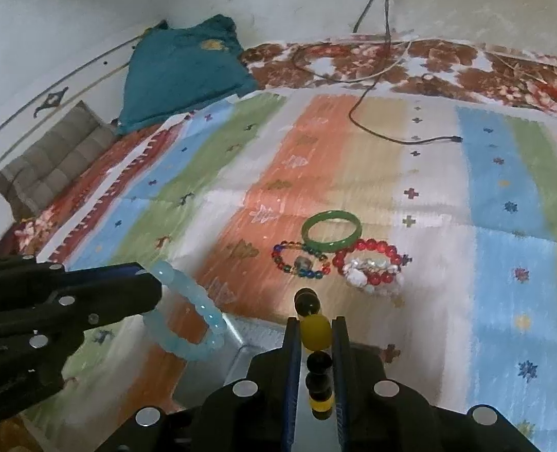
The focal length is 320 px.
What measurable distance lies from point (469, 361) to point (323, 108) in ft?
1.828

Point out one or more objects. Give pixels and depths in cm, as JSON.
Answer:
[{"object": "grey box", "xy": [248, 347], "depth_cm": 27.7}]

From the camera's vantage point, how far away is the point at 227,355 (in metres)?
0.264

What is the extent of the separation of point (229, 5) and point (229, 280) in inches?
42.47

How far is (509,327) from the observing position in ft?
0.768

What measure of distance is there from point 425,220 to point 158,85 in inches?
32.39

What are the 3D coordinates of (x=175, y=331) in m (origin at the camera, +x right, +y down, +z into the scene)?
(-0.111, 0.108, 0.309)

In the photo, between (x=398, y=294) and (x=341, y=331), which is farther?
(x=398, y=294)

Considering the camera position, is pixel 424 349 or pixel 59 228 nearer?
pixel 424 349

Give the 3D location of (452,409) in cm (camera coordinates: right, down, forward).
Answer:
(13.9, 14.9, 19.7)

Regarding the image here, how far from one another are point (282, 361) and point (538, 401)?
262mm

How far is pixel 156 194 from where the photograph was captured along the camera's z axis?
1.739 feet

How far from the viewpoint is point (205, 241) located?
0.409 m

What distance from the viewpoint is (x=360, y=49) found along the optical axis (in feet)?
2.749

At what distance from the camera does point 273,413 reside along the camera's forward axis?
68mm

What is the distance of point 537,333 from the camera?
0.719ft

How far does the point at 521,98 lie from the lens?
563 millimetres

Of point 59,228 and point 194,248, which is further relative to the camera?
point 59,228
